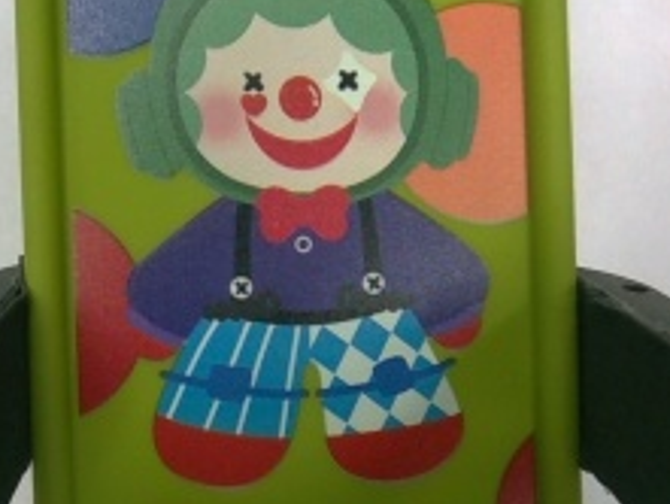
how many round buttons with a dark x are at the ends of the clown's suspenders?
There are two.
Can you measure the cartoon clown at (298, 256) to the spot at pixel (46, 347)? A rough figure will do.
3 cm
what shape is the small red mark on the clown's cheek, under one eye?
a heart
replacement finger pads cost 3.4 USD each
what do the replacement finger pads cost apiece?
3.4 USD
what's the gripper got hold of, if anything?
a green item with a clown picture
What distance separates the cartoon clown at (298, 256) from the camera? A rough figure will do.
8 cm
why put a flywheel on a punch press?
It stores energy between strokes and releases it during the punch, so a smaller motor can do the job.
